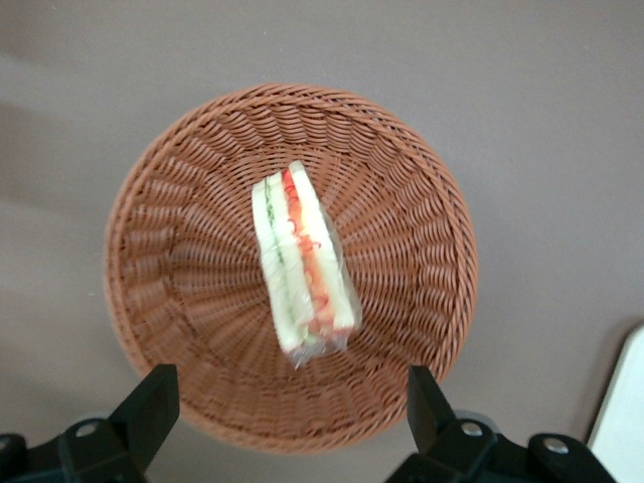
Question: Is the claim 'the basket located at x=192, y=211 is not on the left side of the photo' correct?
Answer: No

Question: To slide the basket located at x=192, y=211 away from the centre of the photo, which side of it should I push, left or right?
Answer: Right

